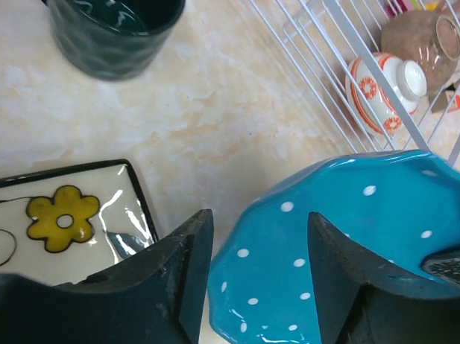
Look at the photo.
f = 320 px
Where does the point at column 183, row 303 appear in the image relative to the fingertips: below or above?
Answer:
The point at column 183, row 303 appears below the fingertips in the image.
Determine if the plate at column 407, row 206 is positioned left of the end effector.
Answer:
No
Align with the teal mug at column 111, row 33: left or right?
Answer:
Pretty sure it's left.
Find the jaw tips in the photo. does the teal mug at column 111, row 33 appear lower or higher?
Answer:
The teal mug at column 111, row 33 is higher in the photo.
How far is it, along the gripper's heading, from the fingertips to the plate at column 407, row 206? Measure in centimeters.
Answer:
That'd be 3.6 cm.
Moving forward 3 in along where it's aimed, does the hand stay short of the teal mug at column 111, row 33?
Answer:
Yes
